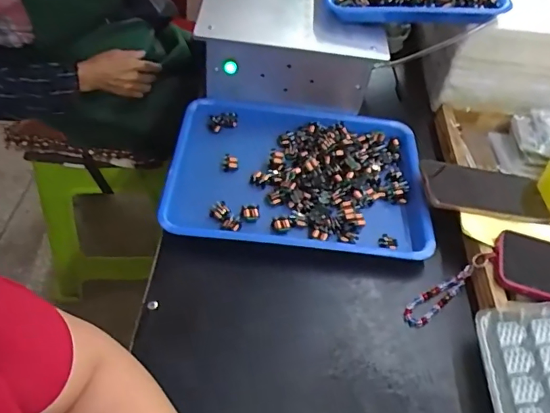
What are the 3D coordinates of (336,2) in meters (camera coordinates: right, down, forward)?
(0.086, -0.288, 0.679)

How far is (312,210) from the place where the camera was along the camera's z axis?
61.0 centimetres

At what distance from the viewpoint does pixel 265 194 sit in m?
0.630

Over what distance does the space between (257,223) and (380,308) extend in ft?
0.581

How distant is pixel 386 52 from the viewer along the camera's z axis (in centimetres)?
63.6

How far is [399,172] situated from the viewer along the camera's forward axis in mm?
680

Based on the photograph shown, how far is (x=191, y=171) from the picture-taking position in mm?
629

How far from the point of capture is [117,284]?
1.182 meters

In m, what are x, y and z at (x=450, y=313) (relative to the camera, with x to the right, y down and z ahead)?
(0.200, 0.122, 0.550)

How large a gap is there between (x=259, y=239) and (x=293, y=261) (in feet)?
0.160

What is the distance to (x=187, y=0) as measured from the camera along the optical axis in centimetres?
202.7

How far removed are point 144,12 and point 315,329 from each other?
0.694m

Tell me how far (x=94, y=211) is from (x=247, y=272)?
1075 mm

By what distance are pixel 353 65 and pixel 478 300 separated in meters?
0.344

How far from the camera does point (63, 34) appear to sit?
0.794 meters

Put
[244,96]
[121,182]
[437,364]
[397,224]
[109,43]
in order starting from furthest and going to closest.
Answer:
[121,182] > [109,43] > [244,96] > [397,224] > [437,364]

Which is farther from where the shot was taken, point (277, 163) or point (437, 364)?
point (277, 163)

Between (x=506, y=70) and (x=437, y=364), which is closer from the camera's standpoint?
(x=437, y=364)

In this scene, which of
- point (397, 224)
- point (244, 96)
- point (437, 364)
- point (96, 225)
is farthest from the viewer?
point (96, 225)

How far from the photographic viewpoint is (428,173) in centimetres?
62.1

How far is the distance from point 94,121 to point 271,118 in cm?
34.0

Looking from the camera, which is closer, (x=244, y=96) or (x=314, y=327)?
(x=314, y=327)

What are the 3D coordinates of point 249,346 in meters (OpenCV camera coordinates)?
(-0.027, 0.148, 0.508)
